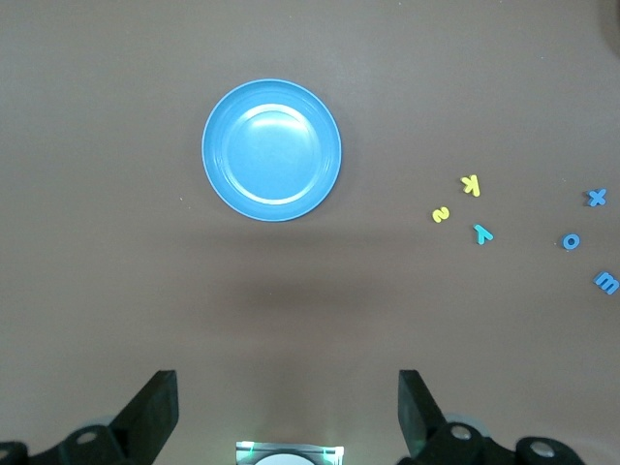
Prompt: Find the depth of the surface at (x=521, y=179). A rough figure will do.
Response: 56 centimeters

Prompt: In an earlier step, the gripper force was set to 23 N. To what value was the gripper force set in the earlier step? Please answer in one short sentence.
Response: The gripper force was set to 23 N.

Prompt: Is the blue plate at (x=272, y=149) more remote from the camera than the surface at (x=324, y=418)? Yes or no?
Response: no

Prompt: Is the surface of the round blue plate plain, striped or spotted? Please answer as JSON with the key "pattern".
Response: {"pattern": "plain"}

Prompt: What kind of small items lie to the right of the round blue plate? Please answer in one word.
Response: Letters

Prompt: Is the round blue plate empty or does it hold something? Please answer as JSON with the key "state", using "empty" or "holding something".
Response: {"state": "empty"}

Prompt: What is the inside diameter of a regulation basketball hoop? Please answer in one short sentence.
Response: A regulation basketball hoop has an inside diameter of 18 inches, or about 46 centimetres.

